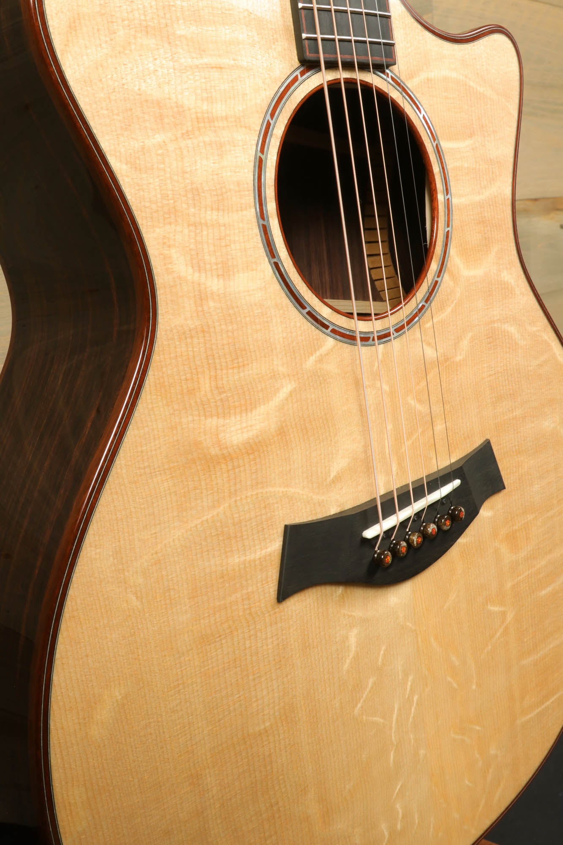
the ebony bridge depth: 42.3 cm
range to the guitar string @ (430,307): 45.9 cm
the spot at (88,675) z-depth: 36.0 cm
